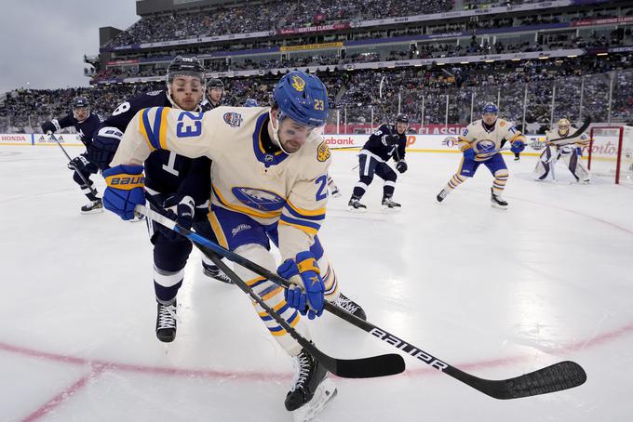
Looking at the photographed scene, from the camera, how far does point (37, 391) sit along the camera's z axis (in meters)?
1.56

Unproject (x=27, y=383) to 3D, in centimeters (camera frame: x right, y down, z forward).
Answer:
(-110, 66, 161)

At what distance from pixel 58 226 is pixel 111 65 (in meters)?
35.9

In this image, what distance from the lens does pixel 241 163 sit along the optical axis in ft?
5.15

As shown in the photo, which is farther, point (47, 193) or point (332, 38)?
point (332, 38)

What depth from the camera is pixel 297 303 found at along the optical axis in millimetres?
1410

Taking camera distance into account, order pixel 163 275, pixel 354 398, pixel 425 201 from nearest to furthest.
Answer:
pixel 354 398 < pixel 163 275 < pixel 425 201

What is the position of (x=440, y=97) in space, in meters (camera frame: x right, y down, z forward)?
(3.58, -3.29, 12.23)

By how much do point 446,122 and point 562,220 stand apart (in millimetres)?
8332

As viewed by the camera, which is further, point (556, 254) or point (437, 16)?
point (437, 16)

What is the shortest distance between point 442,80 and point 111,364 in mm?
23737

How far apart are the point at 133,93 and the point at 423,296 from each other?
3257cm

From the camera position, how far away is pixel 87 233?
383cm

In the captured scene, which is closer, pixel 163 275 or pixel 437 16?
pixel 163 275

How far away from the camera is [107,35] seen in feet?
135

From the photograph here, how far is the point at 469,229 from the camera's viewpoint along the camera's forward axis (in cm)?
403

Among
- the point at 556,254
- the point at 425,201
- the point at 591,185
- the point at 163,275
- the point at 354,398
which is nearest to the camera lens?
the point at 354,398

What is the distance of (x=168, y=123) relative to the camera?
5.21 ft

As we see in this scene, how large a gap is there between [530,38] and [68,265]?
26638mm

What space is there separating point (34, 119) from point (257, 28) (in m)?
18.6

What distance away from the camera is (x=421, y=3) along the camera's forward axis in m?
26.8

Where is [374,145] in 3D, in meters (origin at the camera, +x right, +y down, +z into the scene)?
(0.70, -0.79, 5.10)

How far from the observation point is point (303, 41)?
29344mm
